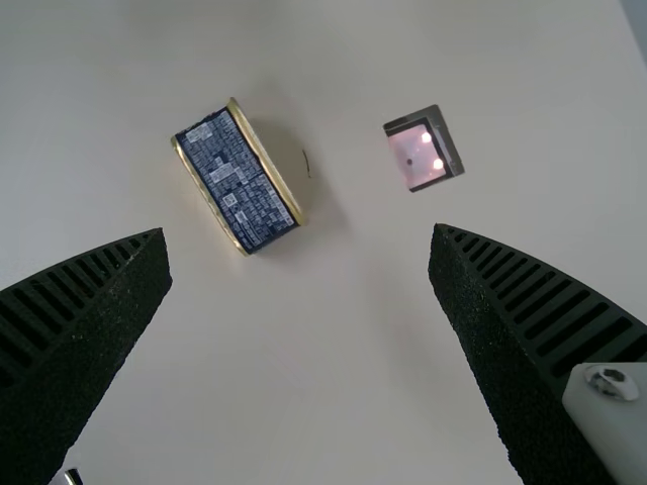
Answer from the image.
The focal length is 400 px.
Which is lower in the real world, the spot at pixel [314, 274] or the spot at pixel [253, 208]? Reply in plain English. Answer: It's the spot at pixel [314, 274].
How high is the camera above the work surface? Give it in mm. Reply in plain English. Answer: The camera is at 315 mm.
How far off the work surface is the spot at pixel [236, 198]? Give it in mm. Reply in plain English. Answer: It's 54 mm up.
